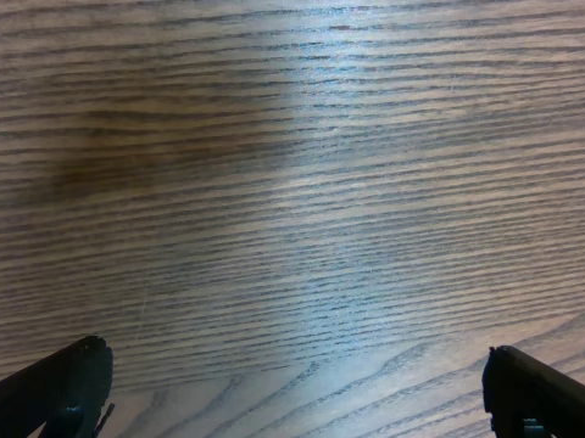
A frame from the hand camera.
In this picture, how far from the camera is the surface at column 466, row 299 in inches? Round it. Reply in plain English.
6 inches, roughly.
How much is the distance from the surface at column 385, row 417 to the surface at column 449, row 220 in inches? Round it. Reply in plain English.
That's roughly 4 inches.
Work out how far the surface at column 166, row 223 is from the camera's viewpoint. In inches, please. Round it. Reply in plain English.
Roughly 5 inches from the viewpoint.
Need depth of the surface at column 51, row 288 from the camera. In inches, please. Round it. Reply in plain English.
Maybe 6 inches.
